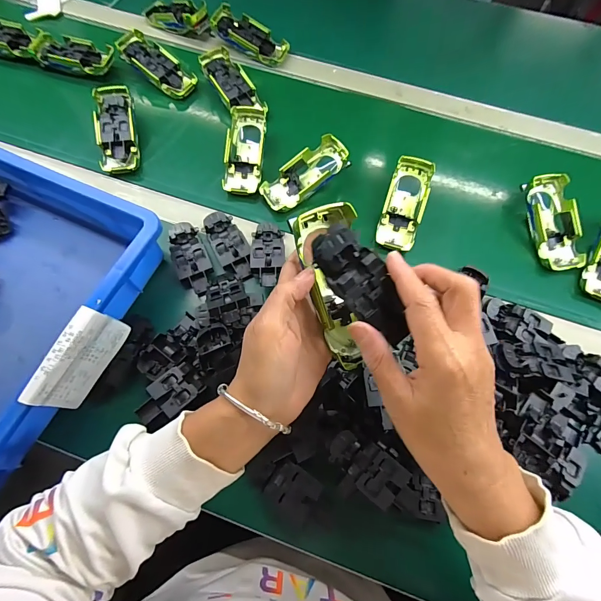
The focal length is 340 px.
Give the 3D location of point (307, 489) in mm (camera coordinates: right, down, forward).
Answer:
(8, 187, 339)

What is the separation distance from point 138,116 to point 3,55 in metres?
0.273

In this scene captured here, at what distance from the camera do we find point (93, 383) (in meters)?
0.378

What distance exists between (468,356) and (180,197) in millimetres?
461

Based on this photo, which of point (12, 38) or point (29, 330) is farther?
point (12, 38)

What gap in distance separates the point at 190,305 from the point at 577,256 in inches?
20.59

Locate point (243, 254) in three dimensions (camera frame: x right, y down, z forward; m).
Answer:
(-0.072, -0.059, 0.443)

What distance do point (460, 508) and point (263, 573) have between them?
22.5 centimetres

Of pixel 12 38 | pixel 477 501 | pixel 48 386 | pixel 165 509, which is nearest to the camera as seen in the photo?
pixel 477 501

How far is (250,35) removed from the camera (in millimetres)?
591

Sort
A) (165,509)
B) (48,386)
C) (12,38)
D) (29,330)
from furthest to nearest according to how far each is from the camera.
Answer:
1. (12,38)
2. (29,330)
3. (48,386)
4. (165,509)

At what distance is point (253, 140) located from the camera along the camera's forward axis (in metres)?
0.541

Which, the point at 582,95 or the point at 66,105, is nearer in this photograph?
the point at 66,105

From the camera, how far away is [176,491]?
250mm

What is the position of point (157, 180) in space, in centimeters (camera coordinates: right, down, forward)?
(-21.7, -18.3, 53.1)

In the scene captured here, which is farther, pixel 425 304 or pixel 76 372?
pixel 76 372

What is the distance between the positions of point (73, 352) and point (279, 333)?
233mm

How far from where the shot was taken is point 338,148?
1.627 ft

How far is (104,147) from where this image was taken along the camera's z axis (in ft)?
1.687

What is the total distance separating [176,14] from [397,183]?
1.626 ft

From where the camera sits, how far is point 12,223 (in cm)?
46.7

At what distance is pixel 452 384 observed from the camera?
204 millimetres

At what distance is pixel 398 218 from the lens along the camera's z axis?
0.483 metres
